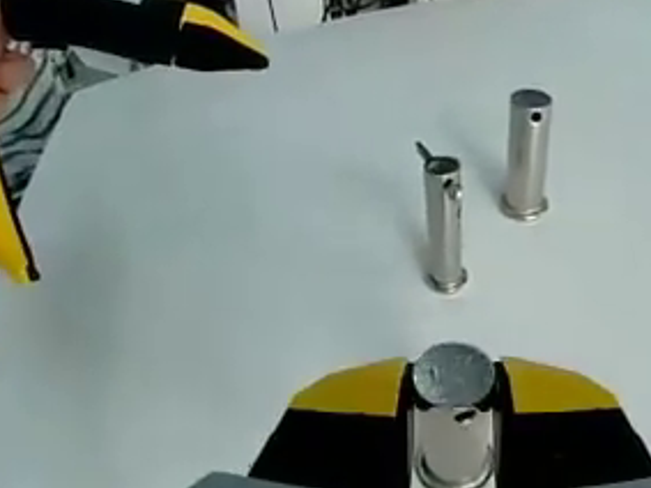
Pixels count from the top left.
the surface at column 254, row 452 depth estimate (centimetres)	16.8
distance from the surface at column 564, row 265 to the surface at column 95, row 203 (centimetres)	28.9
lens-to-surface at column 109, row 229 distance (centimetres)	28.5
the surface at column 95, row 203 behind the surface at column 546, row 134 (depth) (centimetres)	10.8
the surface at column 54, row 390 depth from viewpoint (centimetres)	19.8
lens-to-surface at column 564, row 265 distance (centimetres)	20.3
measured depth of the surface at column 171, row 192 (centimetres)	30.4
